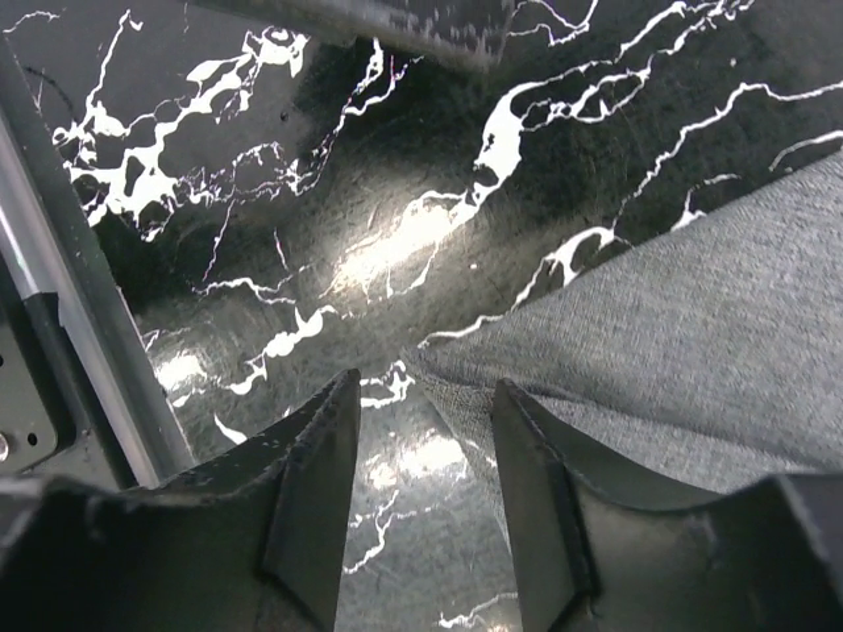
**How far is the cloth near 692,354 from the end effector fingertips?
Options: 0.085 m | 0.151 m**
0.085 m

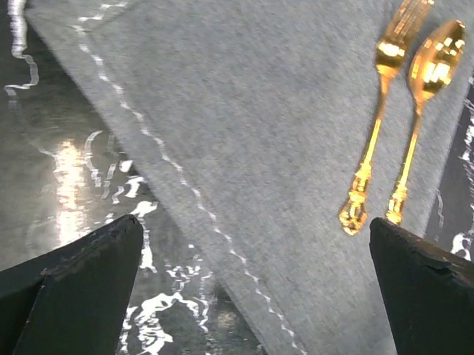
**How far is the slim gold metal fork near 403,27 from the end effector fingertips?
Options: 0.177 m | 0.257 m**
0.257 m

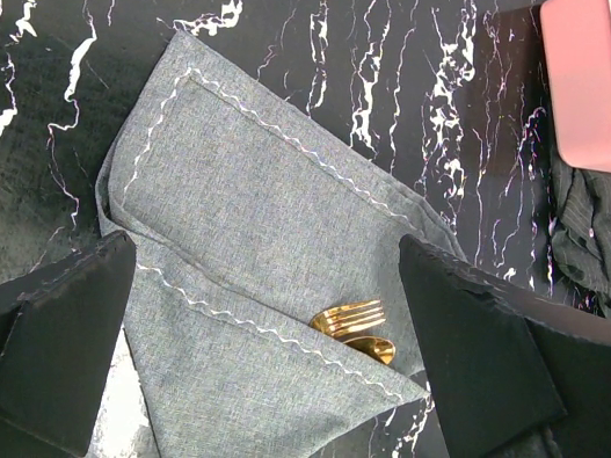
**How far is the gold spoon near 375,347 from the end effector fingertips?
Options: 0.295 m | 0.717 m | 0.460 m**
0.295 m

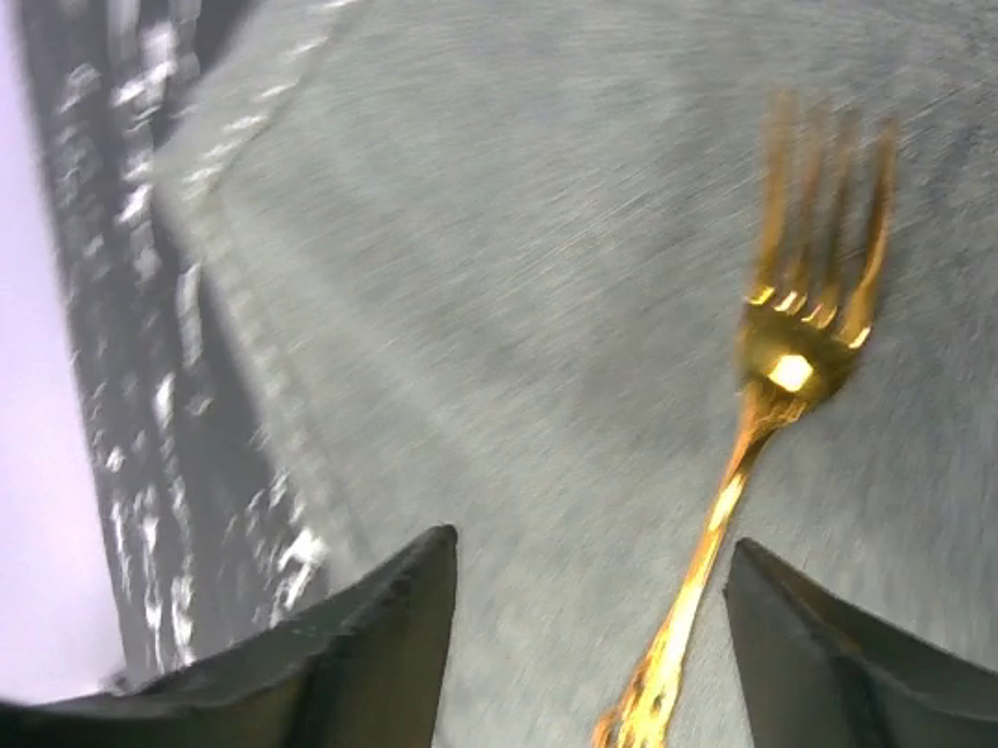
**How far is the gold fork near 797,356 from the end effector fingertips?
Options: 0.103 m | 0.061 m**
0.061 m

